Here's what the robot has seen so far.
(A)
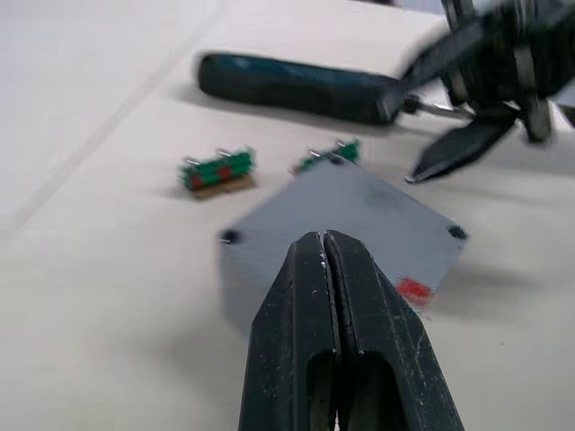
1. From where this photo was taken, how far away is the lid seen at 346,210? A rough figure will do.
Roughly 15 cm.
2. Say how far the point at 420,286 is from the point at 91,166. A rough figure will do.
Looks like 21 cm.
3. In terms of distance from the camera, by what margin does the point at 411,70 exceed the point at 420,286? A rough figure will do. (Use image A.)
Approximately 5 cm.
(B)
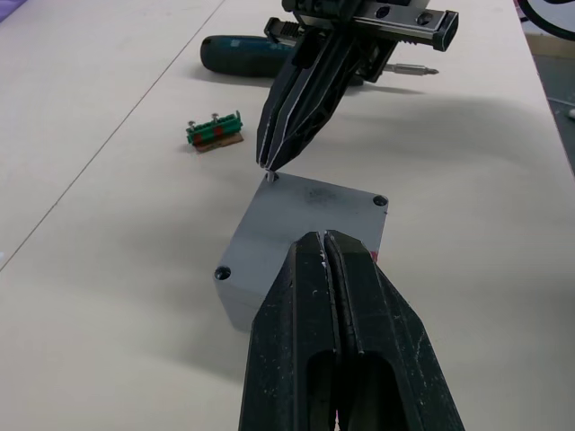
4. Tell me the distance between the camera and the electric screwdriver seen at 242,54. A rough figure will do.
34 cm, roughly.
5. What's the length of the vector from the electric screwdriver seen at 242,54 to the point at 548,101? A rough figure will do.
approx 29 cm
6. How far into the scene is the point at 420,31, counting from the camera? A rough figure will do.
Depth: 15 cm.
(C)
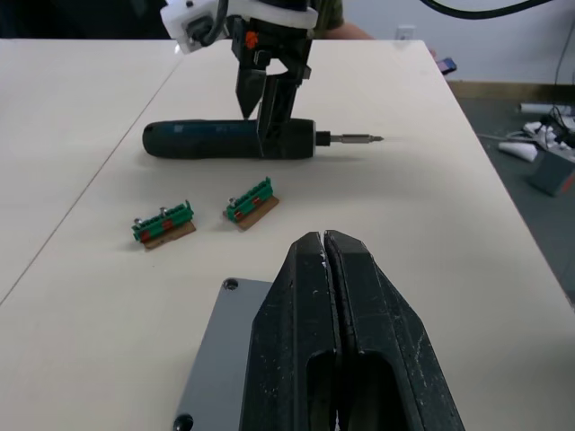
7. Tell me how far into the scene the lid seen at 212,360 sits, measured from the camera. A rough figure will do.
Looks like 16 cm.
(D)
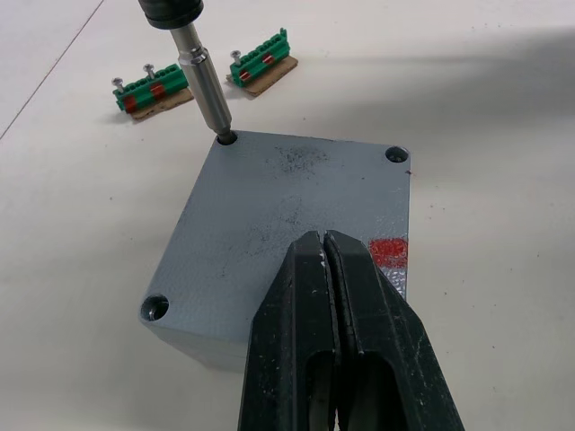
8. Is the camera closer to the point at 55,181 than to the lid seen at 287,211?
No
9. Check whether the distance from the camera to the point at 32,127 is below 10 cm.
No
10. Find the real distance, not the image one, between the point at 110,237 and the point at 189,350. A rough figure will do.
About 10 cm.
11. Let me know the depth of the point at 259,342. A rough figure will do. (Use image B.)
Its depth is about 6 cm.
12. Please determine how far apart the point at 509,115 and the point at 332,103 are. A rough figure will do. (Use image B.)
Looks like 22 cm.
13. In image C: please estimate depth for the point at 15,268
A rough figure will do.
Its depth is about 27 cm.
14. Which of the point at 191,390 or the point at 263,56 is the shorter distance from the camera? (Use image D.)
Should be the point at 191,390.
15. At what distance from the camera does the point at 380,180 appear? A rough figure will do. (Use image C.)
33 cm from the camera.
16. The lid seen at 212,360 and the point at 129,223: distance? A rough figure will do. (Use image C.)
I get 19 cm.
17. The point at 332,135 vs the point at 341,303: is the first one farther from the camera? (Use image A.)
Yes
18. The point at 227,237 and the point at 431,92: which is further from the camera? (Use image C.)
The point at 431,92 is the farther one.
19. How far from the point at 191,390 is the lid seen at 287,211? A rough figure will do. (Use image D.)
Approximately 8 cm.
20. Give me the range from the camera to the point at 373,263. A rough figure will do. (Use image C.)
7 cm or so.
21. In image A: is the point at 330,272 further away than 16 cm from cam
No
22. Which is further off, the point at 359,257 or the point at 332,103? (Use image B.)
The point at 332,103.
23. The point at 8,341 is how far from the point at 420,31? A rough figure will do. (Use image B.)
Around 27 cm.
